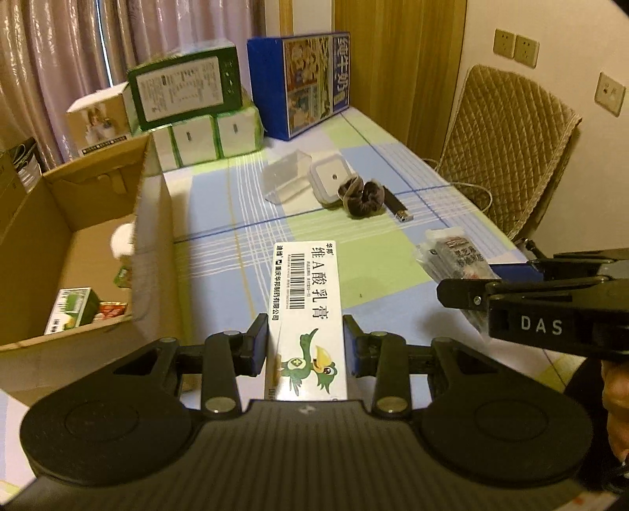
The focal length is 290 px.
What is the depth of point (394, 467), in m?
0.04
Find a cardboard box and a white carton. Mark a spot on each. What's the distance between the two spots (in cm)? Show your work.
Cardboard box: pixel (55, 243), depth: about 34.2 cm
White carton: pixel (306, 348), depth: about 13.3 cm
Difference across the image: about 40.6 cm
Depth difference = 34.2 - 13.3 = 20.9 cm
Total distance = sqrt(difference across the image^2 + depth difference^2) = sqrt(40.6^2 + 20.9^2) = 45.7 cm
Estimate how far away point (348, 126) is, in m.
0.66
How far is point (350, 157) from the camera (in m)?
0.55
